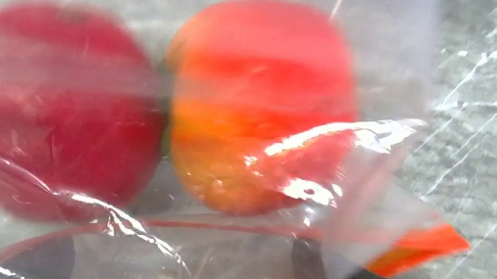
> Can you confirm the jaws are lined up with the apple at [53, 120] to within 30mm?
nope
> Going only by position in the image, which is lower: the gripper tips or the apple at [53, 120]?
the gripper tips
